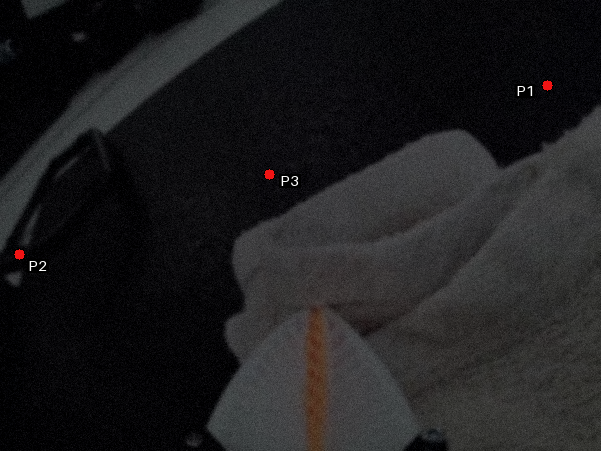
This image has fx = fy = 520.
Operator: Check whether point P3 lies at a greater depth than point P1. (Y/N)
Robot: Y
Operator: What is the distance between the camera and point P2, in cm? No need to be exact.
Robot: 25 centimetres
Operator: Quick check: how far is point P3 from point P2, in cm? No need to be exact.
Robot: 15 centimetres
